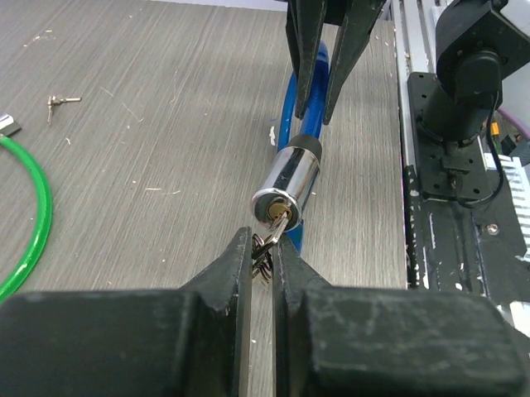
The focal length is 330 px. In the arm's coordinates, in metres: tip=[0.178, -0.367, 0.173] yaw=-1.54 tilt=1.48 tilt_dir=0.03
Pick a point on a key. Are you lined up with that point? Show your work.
Key: pixel (281, 231)
Where the gripper would land if it went straight down: (268, 322)
Gap right in the picture ≈ 0.010 m
Gap up in the picture ≈ -0.003 m
Picture right, in the arm's axes = (cos(yaw), sin(yaw)) = (cos(-1.54), sin(-1.54)) = (0.031, -1.000)
Picture up, in the arm's axes = (-sin(yaw), cos(yaw)) = (1.000, 0.031)
Move = gap right · picture right + gap up · picture up = 0.010 · (0.031, -1.000) + (-0.003) · (1.000, 0.031) = (-0.003, -0.010) m
New position = tip + move = (0.178, -0.367) + (-0.003, -0.010) = (0.175, -0.377) m
Distance to move = √((-0.003)² + (-0.010)²) = 0.010 m
Lined up (within 0.02 m)? 0.010 < 0.02, so yes
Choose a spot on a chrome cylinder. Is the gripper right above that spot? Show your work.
Chrome cylinder: pixel (291, 178)
Where the gripper would land if it went straight down: (268, 322)
Gap right in the picture ≈ 0.015 m
Gap up in the picture ≈ 0.023 m
Picture right, in the arm's axes = (cos(yaw), sin(yaw)) = (cos(-1.54), sin(-1.54)) = (0.031, -1.000)
Picture up, in the arm's axes = (-sin(yaw), cos(yaw)) = (1.000, 0.031)
Move = gap right · picture right + gap up · picture up = 0.015 · (0.031, -1.000) + 0.023 · (1.000, 0.031) = (0.023, -0.014) m
New position = tip + move = (0.178, -0.367) + (0.023, -0.014) = (0.201, -0.381) m
Distance to move = √(0.023² + (-0.014)²) = 0.027 m
Lined up (within 0.02 m)? 0.027 ≥ 0.02, so no
